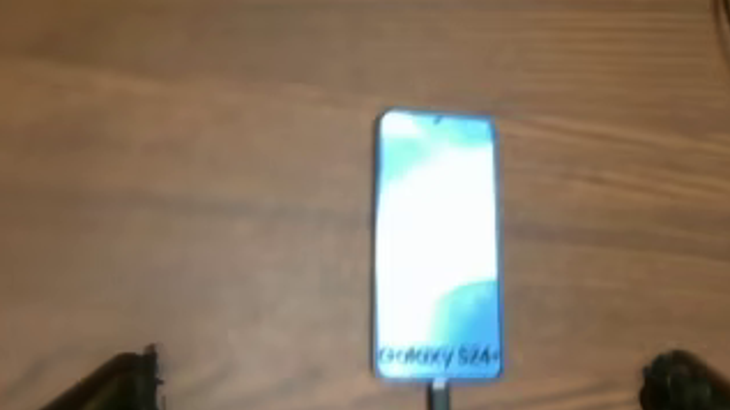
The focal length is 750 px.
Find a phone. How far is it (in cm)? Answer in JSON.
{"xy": [438, 275], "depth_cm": 43.6}
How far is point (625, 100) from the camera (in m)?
0.511
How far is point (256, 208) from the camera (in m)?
0.432
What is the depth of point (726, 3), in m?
0.555
